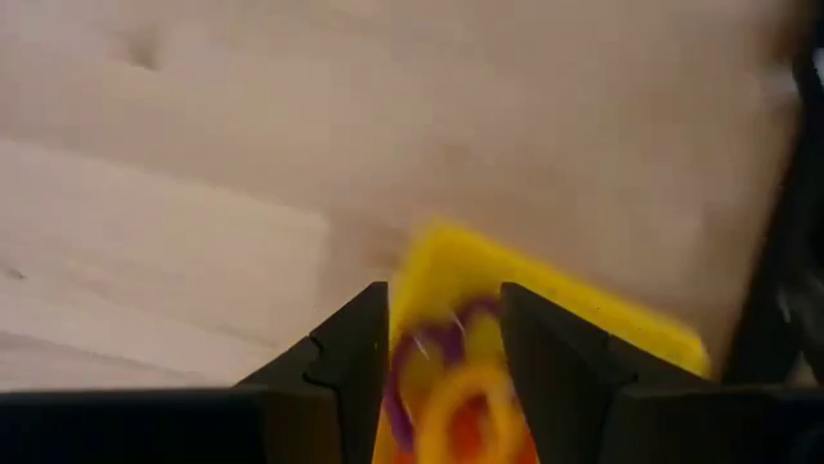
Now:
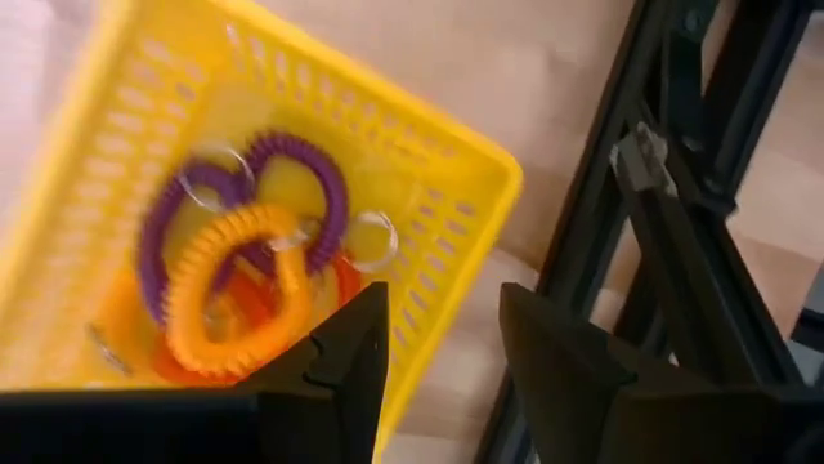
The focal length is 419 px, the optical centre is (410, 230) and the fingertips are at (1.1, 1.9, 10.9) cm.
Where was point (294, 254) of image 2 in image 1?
[501, 400]
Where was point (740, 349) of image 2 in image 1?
out of view
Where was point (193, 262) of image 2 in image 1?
[433, 406]
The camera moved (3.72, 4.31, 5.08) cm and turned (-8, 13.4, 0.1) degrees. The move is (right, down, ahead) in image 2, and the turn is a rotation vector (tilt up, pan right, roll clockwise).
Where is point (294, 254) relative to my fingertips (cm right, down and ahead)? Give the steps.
Same point in image 1: (501, 400)
Lens distortion: small
Without the rotation = (501, 400) rotated by (8, -13.4, -0.1) degrees = (400, 332)
Shift in x = 400 - 294 = 106 px
Pixels from centre = 400 - 410 = -10 px
Depth = (focal length * move right - pixels from centre * move ahead) / shift = (419 * 3.72 - (-10) * 5.08) / 106 = (1558.68 - (-50.8)) / 106 = 1609.48 / 106 = 15.2 cm
Right of the camera = (x - centre x) * depth / focal length = (294 - 410) * 15.2 / 419 = -4.2 cm
Down from the camera = (y - centre y) * depth / focal length = (254 - 230) * 15.2 / 419 = 0.9 cm
Offset = (right, down, depth) - fingertips = (-4.2, 0.9, 15.2) - (1.1, 1.9, 10.9) = (-5.3, -1.0, 4.3) cm
Is that point where the fingertips would close? no
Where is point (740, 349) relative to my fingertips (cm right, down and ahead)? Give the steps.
Same point in image 1: out of view, so can't triangulate
Depth ~ 11.1 cm
Right of the camera ~ 8.9 cm
Down from the camera ~ 3.2 cm
Offset = (right, down, depth) - fingertips = (8.9, 3.2, 11.1) - (1.1, 1.9, 10.9) = (7.8, 1.3, 0.2) cm
Is that point where the fingertips would close? no
